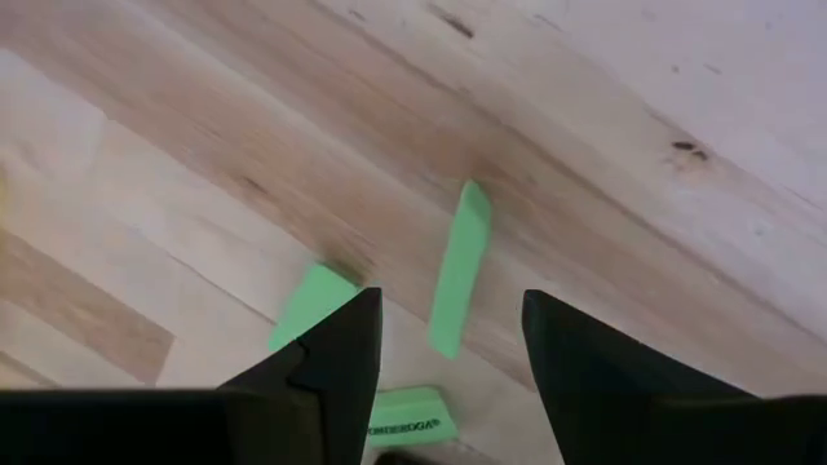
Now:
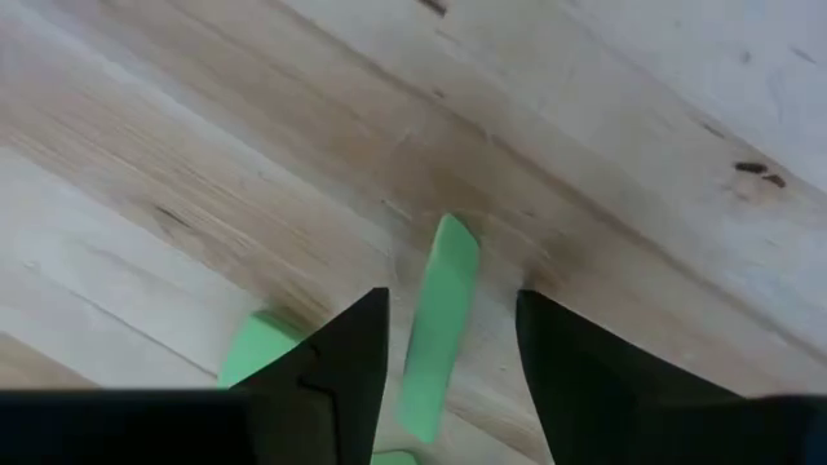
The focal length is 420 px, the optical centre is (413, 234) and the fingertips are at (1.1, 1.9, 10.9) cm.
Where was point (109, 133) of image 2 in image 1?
[213, 118]
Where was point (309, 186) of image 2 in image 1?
[366, 161]
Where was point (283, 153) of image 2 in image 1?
[349, 136]
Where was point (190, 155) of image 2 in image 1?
[276, 136]
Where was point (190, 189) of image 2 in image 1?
[273, 163]
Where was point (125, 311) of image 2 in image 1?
[207, 267]
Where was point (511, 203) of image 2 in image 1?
[516, 173]
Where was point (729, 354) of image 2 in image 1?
[680, 290]
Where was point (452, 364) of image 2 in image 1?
[469, 305]
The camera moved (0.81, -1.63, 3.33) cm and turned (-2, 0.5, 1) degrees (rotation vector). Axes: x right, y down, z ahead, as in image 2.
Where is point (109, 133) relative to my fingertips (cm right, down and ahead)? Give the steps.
Match in image 1: (213, 118)
Lens distortion: small
With the camera's turn undone = (213, 118) rotated by (2, -0.5, -1) degrees = (204, 105)
Disparity in x = 204 − 109 = 95 px
Pixels from centre = 204 − 413 = -209 px
Depth = (focal length × move right − pixels from centre × move ahead) / disparity = (420 × 0.81 − (-209) × 3.33) / 95 = (340.2 − (-695.97)) / 95 = 1036.17 / 95 = 10.9 cm
Right of the camera = (x − centre x) × depth / focal length = (109 − 413) × 10.9 / 420 = -7.9 cm
Down from the camera = (y − centre y) × depth / focal length = (133 − 234) × 10.9 / 420 = -2.6 cm
Offset = (right, down, depth) − fingertips = (-7.9, -2.6, 10.9) − (1.1, 1.9, 10.9) = (-9.0, -4.5, 0.0) cm
Would the fingertips close on that exact spot? no
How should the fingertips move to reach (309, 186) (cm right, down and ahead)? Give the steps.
Match in image 1: (366, 161)
Lens distortion: small
With the camera's turn undone = (366, 161) rotated by (2, -0.5, -1) degrees = (361, 147)
Disparity in x = 361 − 309 = 52 px
Pixels from centre = 361 − 413 = -52 px
Depth = (focal length × move right − pixels from centre × move ahead) / disparity = (420 × 0.81 − (-52) × 3.33) / 52 = (340.2 − (-173.16)) / 52 = 513.36 / 52 = 9.9 cm
Right of the camera = (x − centre x) × depth / focal length = (309 − 413) × 9.9 / 420 = -2.5 cm
Down from the camera = (y − centre y) × depth / focal length = (186 − 234) × 9.9 / 420 = -1.1 cm
Offset = (right, down, depth) − fingertips = (-2.5, -1.1, 9.9) − (1.1, 1.9, 10.9) = (-3.6, -3.0, -1.0) cm
Would the fingertips close on that exact spot? no
